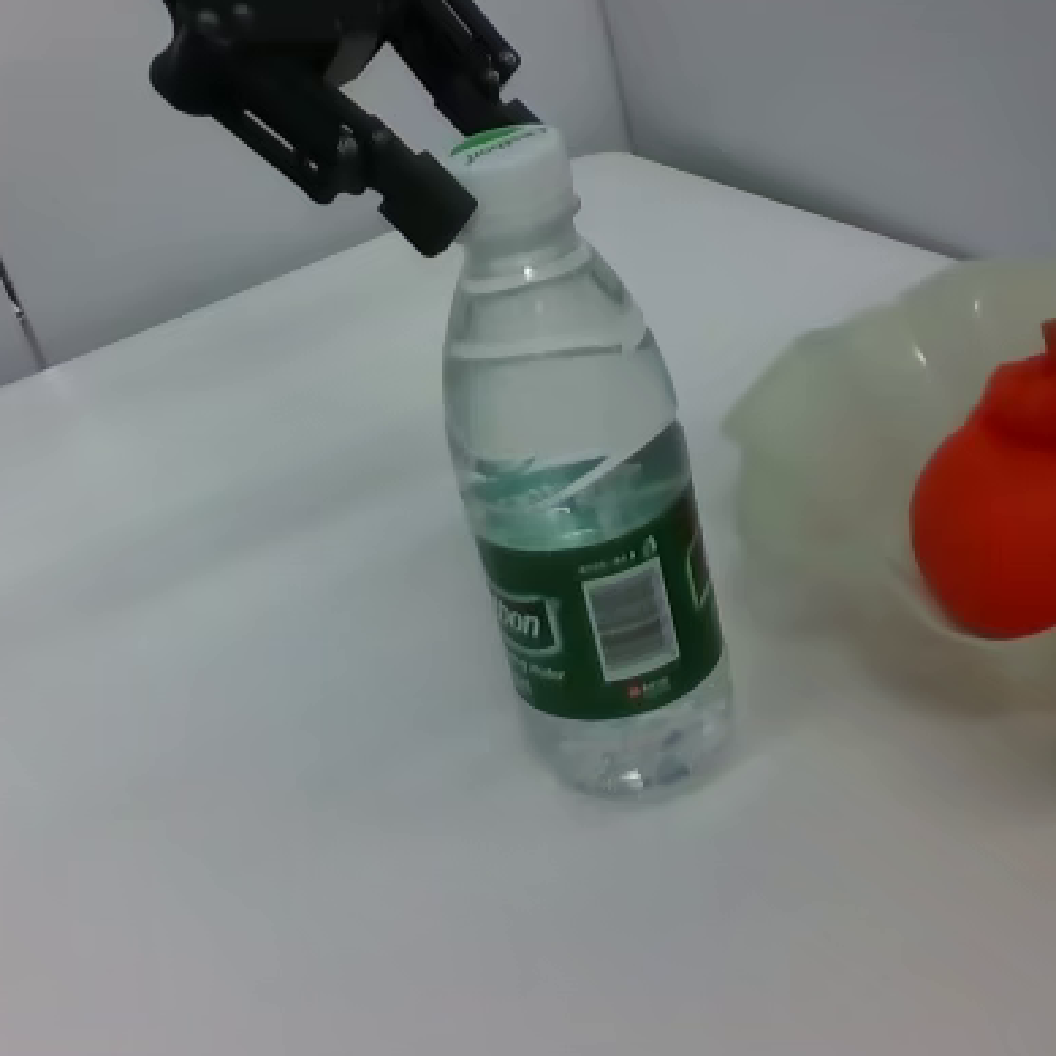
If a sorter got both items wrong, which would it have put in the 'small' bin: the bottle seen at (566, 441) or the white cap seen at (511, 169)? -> the bottle
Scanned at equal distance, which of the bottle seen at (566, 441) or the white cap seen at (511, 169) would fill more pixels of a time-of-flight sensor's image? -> the bottle
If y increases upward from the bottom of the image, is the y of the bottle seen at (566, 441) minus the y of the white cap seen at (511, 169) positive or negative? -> negative
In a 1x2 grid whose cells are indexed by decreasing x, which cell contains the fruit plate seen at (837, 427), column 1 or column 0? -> column 0
